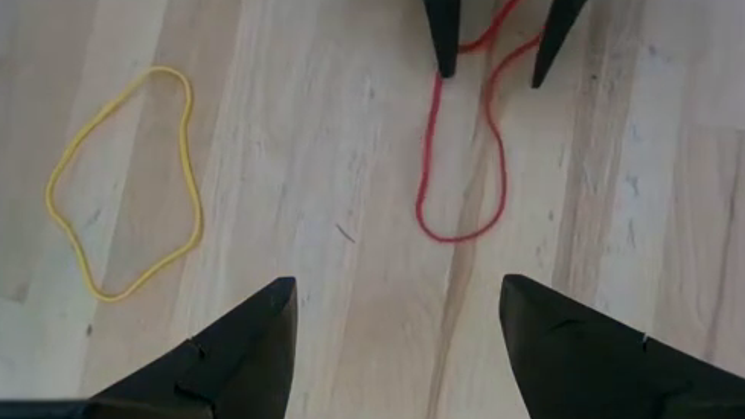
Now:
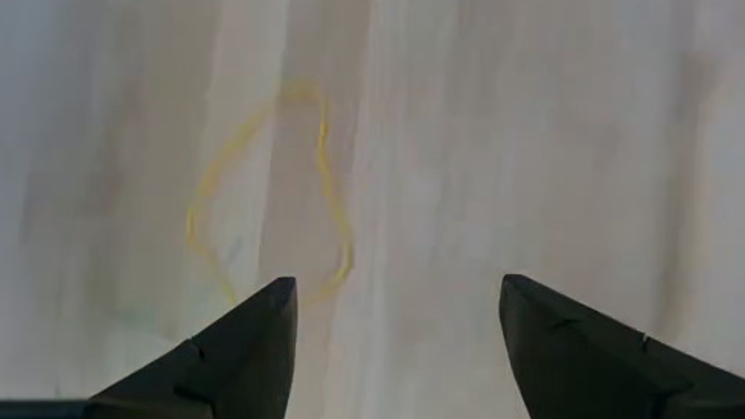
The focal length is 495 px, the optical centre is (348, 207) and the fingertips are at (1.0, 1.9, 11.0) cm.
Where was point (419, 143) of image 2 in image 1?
[272, 132]
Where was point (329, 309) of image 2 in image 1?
[177, 279]
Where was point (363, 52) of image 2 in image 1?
[231, 43]
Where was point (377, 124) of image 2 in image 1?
[236, 110]
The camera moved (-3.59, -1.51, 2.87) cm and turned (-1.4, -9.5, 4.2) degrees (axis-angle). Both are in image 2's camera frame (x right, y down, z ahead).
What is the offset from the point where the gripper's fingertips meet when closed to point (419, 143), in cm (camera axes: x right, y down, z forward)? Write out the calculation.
In image 1: (272, 132)
Lens distortion: small
Corrected for the turn = (272, 132) rotated by (1.4, 9.5, -4.2) degrees = (349, 123)
Shift in x = 349 - 419 = -70 px
Pixels from centre = 349 - 348 = 1 px
Depth = (focal length * move right - pixels from centre * move ahead) / shift = (495 * (-3.59) - 1 * 2.87) / (-70) = (-1777.05 - 2.87) / (-70) = -1779.92 / (-70) = 25.4 cm
Right of the camera = (x - centre x) * depth / focal length = (419 - 348) * 25.4 / 495 = 3.6 cm
Down from the camera = (y - centre y) * depth / focal length = (143 - 207) * 25.4 / 495 = -3.3 cm
Offset = (right, down, depth) - fingertips = (3.6, -3.3, 25.4) - (1.0, 1.9, 11.0) = (2.6, -5.2, 14.4) cm
Would the fingertips close on that exact spot? no
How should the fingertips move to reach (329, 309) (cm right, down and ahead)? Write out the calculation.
In image 1: (177, 279)
Lens distortion: small
Corrected for the turn = (177, 279) rotated by (1.4, 9.5, -4.2) degrees = (270, 273)
Shift in x = 270 - 329 = -59 px
Pixels from centre = 270 - 348 = -78 px
Depth = (focal length * move right - pixels from centre * move ahead) / shift = (495 * (-3.59) - (-78) * 2.87) / (-59) = (-1777.05 - (-223.86)) / (-59) = -1553.19 / (-59) = 26.3 cm
Right of the camera = (x - centre x) * depth / focal length = (329 - 348) * 26.3 / 495 = -1.0 cm
Down from the camera = (y - centre y) * depth / focal length = (309 - 207) * 26.3 / 495 = 5.4 cm
Offset = (right, down, depth) - fingertips = (-1.0, 5.4, 26.3) - (1.0, 1.9, 11.0) = (-2.0, 3.5, 15.3) cm
Would the fingertips close on that exact spot? no
